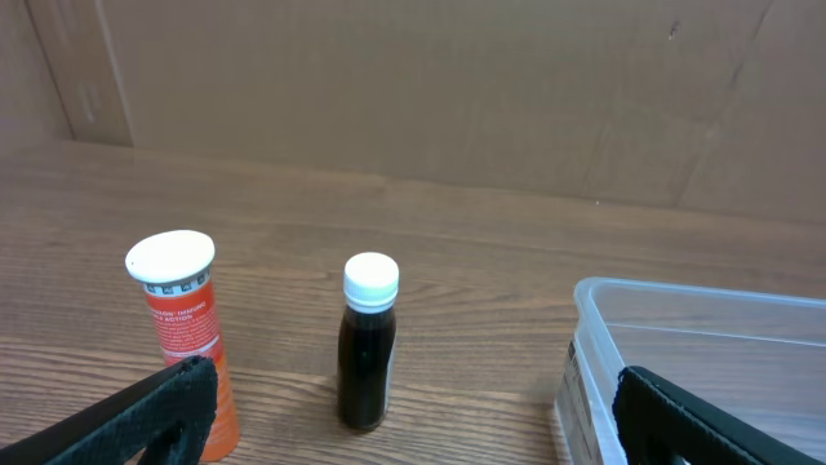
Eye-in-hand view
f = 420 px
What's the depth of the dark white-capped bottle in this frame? 22.3 cm
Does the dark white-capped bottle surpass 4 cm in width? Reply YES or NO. NO
